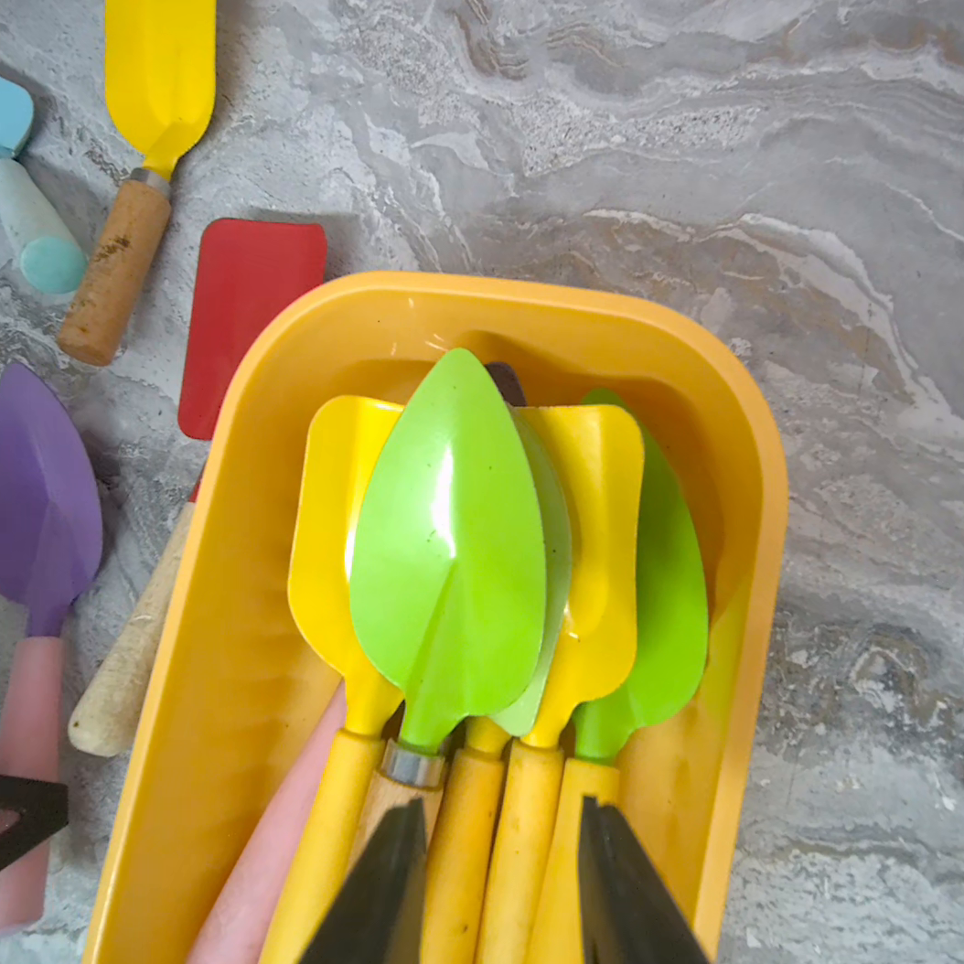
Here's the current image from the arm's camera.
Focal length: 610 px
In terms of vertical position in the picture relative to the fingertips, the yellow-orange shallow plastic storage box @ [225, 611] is further up.
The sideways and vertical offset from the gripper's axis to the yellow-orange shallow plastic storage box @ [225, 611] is 9.2 cm to the left and 3.3 cm down.
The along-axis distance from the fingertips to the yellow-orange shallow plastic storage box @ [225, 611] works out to 9.7 cm.
